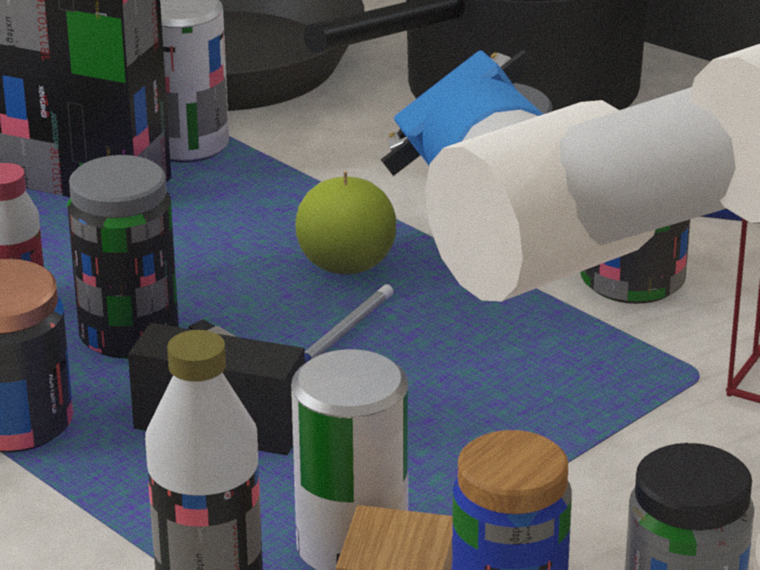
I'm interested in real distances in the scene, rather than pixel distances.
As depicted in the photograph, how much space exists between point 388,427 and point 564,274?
0.13 m

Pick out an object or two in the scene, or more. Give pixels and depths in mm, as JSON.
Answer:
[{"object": "jar", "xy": [690, 511], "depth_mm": 1108}]

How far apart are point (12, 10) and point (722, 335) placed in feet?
1.85

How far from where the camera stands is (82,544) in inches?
52.13

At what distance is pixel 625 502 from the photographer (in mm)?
1356

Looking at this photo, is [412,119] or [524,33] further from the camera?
[524,33]

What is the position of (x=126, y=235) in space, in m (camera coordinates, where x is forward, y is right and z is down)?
(1.440, -0.165, -0.032)

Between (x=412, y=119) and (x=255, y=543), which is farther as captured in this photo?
(x=412, y=119)

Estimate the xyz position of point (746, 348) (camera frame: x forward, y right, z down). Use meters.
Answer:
(1.503, 0.248, 0.043)

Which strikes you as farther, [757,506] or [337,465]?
[757,506]

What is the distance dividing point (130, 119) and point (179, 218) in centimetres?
8.5

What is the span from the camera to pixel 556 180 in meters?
1.21

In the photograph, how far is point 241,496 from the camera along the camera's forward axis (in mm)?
1188

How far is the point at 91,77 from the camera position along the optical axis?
1623 millimetres

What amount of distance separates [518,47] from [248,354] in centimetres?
45.6

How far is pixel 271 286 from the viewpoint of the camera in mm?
1575

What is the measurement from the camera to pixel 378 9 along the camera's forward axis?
5.456 ft

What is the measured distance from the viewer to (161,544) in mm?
1207
